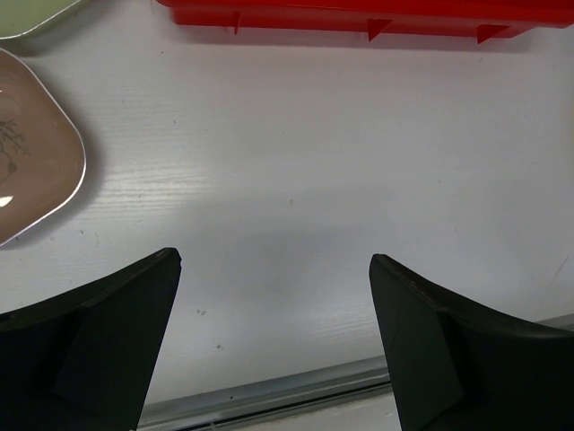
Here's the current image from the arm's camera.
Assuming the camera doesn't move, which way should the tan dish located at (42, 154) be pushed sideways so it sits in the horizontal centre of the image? right
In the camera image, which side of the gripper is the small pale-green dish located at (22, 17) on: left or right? left
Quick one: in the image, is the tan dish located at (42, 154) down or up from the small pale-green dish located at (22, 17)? down
